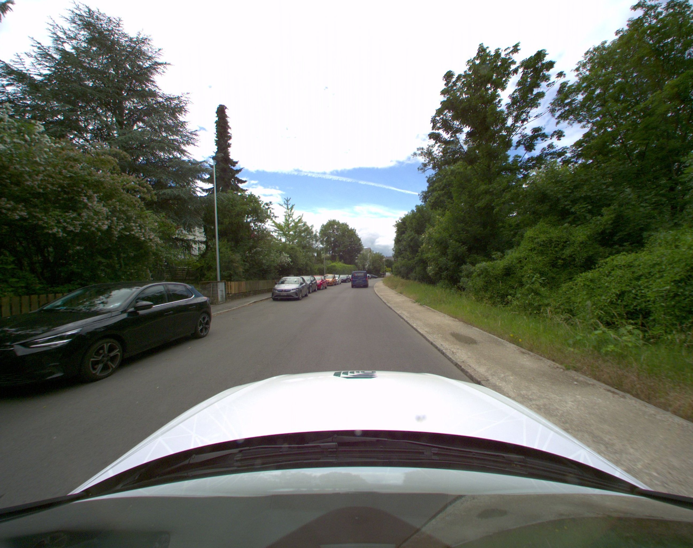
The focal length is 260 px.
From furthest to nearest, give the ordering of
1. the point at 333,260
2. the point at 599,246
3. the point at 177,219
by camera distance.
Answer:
the point at 333,260, the point at 177,219, the point at 599,246

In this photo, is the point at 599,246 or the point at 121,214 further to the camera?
the point at 599,246

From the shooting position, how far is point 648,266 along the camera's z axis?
5.19m

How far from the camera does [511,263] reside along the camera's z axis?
1058 centimetres

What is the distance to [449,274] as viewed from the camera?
1577cm

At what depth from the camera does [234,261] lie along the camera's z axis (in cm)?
1609

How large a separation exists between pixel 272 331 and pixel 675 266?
8.42m

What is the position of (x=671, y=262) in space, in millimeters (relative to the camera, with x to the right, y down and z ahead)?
(5729, -172, 4641)

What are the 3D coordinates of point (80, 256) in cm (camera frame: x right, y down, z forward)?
(-745, -43, 712)

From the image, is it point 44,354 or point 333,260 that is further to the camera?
point 333,260

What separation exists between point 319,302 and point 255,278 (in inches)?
320

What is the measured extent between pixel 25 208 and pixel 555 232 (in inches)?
613

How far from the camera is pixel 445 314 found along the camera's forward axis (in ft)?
29.1

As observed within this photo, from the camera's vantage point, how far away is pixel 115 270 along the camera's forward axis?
8043 mm

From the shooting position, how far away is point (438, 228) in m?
18.1

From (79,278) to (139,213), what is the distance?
7.72 ft

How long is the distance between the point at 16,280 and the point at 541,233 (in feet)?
51.9

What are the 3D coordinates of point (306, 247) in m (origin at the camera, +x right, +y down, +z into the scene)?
(-6.55, -3.59, 37.59)

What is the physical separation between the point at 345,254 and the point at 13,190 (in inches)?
2660

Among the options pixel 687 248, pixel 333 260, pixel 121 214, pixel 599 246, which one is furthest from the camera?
pixel 333 260

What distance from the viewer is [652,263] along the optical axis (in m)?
5.11

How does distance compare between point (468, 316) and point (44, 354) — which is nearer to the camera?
point (44, 354)

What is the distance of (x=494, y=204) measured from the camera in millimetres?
12580
